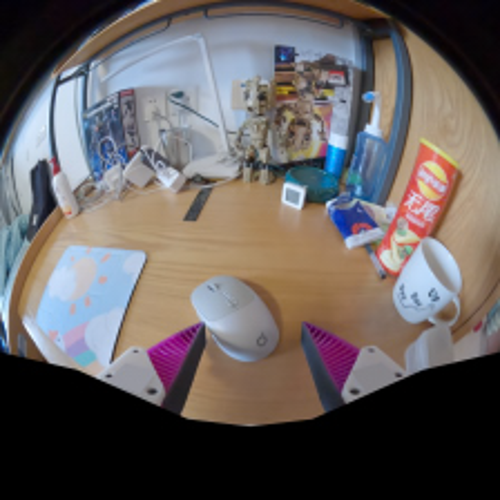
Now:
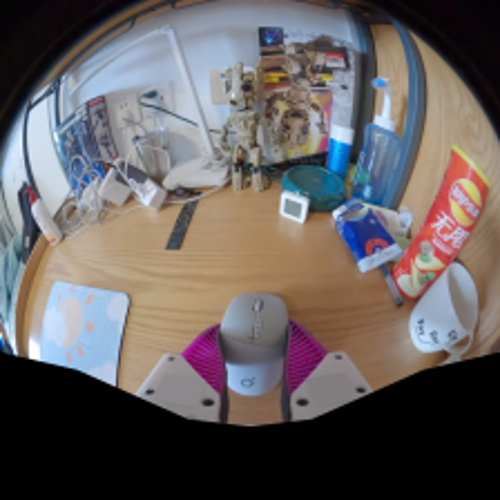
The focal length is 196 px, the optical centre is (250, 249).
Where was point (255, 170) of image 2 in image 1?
[263, 166]
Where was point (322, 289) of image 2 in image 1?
[313, 257]
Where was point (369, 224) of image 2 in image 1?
[356, 212]
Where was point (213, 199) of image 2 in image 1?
[225, 188]
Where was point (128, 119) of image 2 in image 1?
[156, 113]
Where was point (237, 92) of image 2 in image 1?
[254, 101]
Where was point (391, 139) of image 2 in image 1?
[379, 145]
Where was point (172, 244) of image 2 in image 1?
[190, 217]
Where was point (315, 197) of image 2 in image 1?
[312, 190]
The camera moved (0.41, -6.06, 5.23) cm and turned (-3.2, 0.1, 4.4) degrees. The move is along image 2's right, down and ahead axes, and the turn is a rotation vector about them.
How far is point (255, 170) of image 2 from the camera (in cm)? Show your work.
In image 1: (263, 166)
Lens distortion: too large to triangulate
Depth by eye: about 34.4 cm
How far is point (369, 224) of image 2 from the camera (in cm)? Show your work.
In image 1: (356, 212)
Lens distortion: too large to triangulate
Depth by eye: about 26.0 cm
